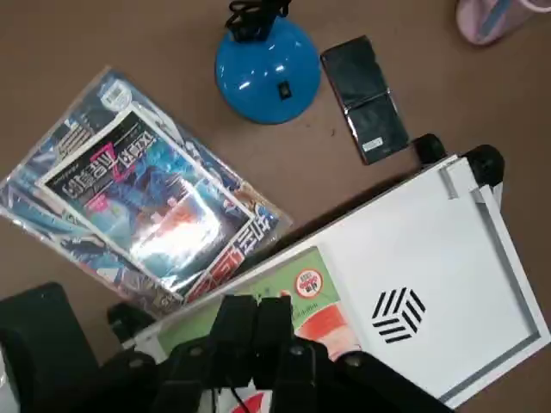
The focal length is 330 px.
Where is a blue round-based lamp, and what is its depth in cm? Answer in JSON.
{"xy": [267, 70], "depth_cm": 43.3}
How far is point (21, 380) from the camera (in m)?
0.41
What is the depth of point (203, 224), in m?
0.42
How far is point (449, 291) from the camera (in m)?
0.38
